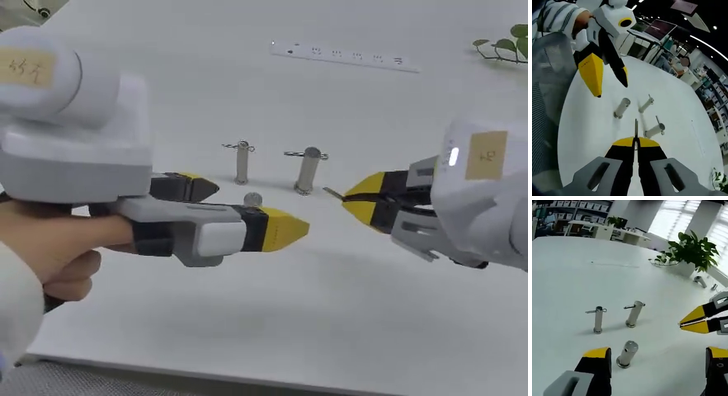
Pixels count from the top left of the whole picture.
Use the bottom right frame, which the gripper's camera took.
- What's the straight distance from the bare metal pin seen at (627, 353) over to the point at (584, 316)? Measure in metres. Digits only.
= 0.143
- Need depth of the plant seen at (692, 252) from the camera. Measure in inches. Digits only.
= 26.3
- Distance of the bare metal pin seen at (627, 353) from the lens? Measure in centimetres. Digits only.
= 15.1
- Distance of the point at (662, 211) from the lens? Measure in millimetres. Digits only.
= 3156
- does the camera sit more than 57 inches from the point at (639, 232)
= yes
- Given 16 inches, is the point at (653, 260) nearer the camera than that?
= no
